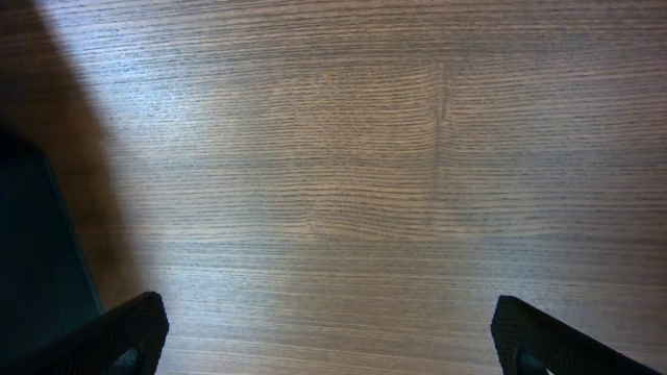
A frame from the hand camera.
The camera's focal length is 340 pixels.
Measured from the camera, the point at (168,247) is 23.5cm away.
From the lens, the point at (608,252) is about 19.7cm away.
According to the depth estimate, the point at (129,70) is 19.8cm from the camera.
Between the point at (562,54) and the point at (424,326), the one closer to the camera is the point at (562,54).
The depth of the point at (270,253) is 22.6cm.
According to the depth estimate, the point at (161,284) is 24.6cm from the camera.
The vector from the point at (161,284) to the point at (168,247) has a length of 3.4cm.
